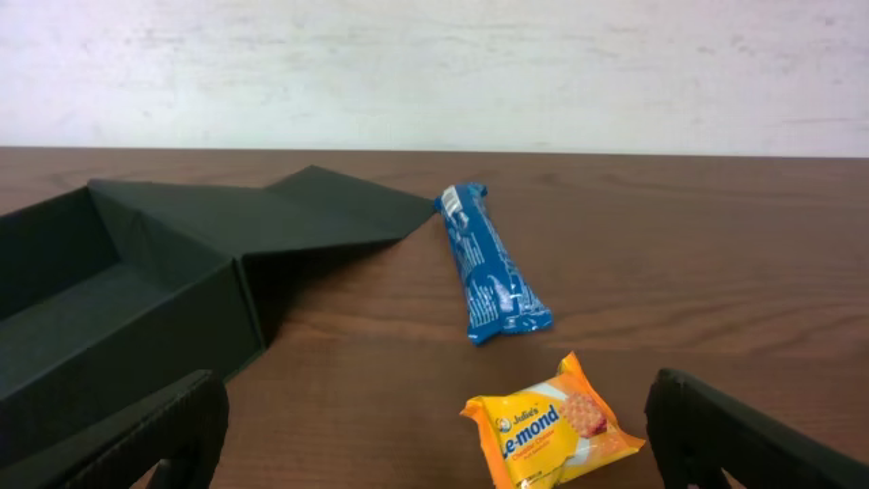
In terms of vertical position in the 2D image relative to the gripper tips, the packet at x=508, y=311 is further up.
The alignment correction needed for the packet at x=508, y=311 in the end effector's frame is 5.2 centimetres right and 9.5 centimetres down.
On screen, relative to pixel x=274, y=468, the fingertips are higher.
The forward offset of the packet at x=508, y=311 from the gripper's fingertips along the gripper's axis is 18.1 centimetres.
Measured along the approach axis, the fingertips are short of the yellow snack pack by 9.6 centimetres.
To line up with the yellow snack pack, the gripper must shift right.
